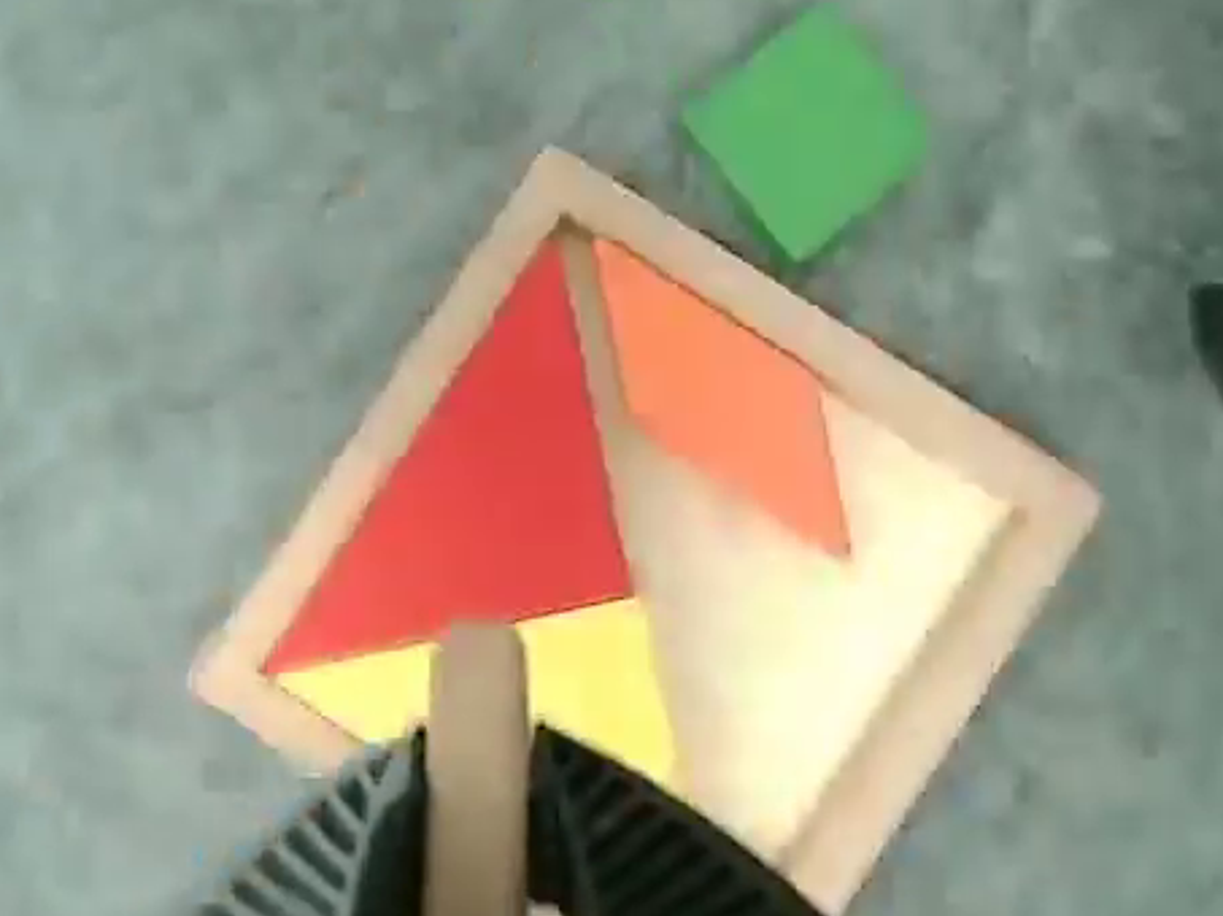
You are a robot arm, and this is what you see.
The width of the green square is 0.037 metres.
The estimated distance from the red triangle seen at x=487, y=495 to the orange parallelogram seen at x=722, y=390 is 0.048 metres.
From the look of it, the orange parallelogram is 0.229 metres from the camera.
